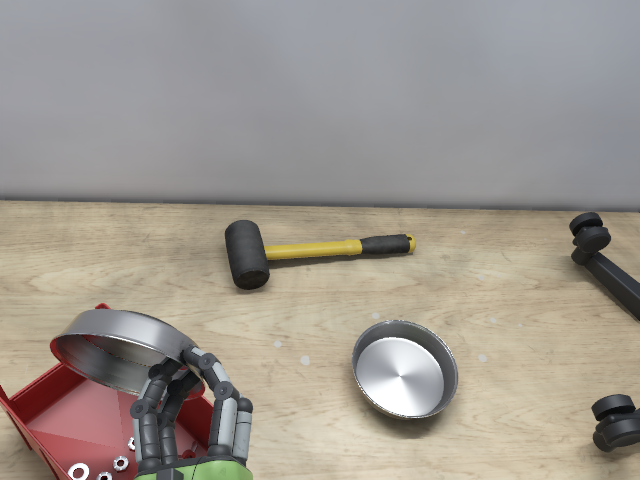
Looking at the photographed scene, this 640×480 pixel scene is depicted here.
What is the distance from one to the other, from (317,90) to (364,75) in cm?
7.2

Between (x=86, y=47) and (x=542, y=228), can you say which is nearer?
(x=86, y=47)

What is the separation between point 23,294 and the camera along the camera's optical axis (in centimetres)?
83.9

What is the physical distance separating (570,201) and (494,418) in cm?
49.7

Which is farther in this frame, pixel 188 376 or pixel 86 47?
pixel 86 47

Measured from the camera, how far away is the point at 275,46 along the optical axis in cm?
79.5

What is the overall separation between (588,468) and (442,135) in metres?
0.531

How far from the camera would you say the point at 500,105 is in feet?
3.009

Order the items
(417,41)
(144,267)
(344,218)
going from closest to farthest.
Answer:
(417,41)
(144,267)
(344,218)

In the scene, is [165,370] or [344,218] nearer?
[165,370]

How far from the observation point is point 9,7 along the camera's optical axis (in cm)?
71.5

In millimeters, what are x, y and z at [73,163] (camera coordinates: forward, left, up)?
(910, 384, 119)

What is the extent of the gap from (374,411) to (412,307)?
0.193m

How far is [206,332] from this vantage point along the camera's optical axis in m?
0.841

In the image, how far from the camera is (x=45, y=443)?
706 mm

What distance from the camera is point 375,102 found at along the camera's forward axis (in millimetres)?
886

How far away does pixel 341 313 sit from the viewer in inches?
35.31

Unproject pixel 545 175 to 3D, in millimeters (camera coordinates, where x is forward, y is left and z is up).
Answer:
(1051, -406, 116)

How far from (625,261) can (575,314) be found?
186 mm

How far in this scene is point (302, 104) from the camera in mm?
873

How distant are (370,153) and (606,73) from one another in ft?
1.242

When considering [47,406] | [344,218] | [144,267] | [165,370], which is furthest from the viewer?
[344,218]

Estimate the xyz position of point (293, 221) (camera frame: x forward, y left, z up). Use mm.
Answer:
(1008, 46, 32)
